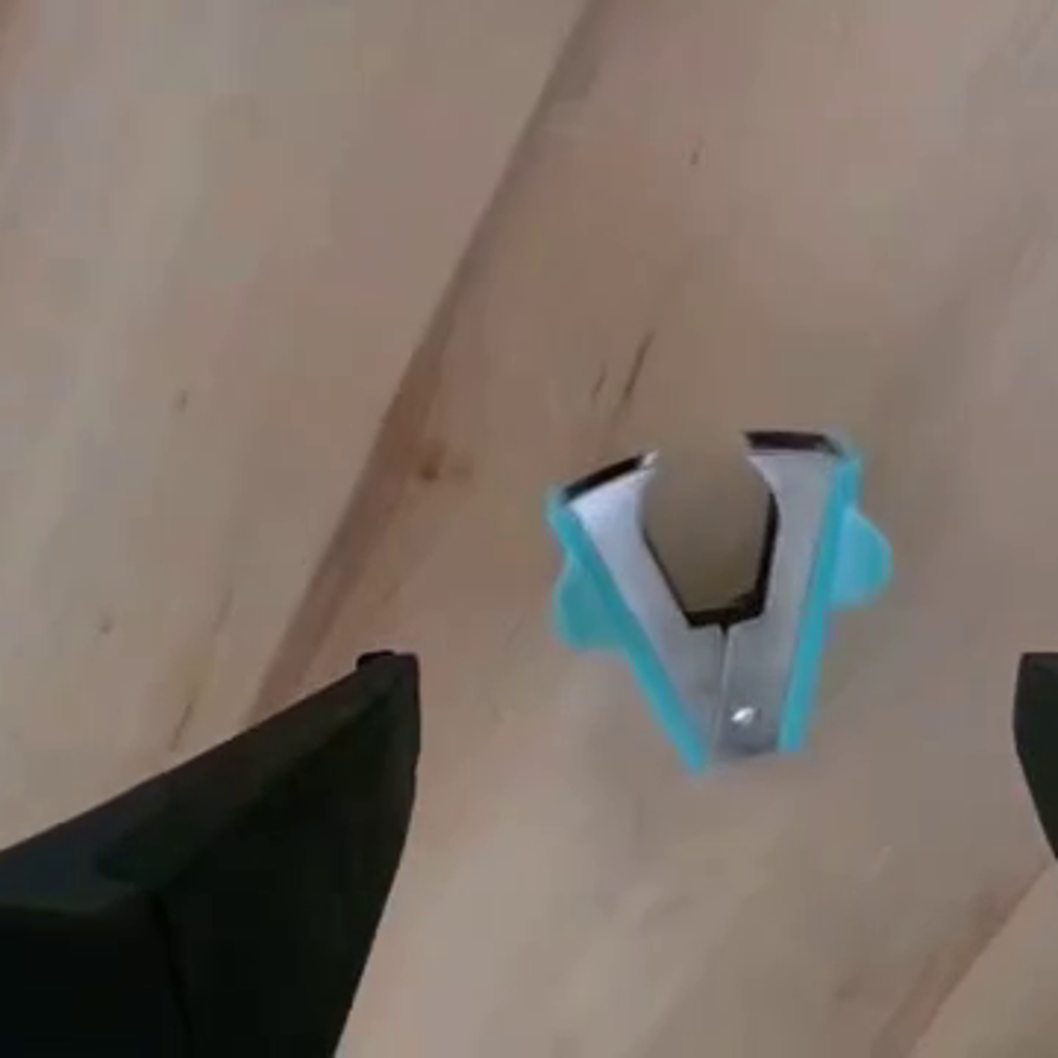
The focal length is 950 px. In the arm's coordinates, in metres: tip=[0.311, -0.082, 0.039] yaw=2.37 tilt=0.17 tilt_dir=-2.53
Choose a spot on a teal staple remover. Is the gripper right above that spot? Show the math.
Teal staple remover: at (724, 662)
Spot straight below the gripper: (702, 617)
Offset right in the picture ≈ 0.003 m
Offset up in the picture ≈ -0.008 m
Picture right, in the arm's axes = (cos(yaw), sin(yaw)) = (cos(2.37), sin(2.37)) = (-0.717, 0.697)
Picture up, in the arm's axes = (-sin(yaw), cos(yaw)) = (-0.697, -0.717)
Move = offset right * picture right + offset up * picture up = 0.003 * (-0.717, 0.697) + (-0.008) * (-0.697, -0.717) = (0.003, 0.008) m
Target = tip + move = (0.311, -0.082) + (0.003, 0.008) = (0.314, -0.074) m
Distance to move = sqrt(0.003^2 + 0.008^2) = 0.009 m
Lined up (within 0.02 m)? 0.009 < 0.02, so yes
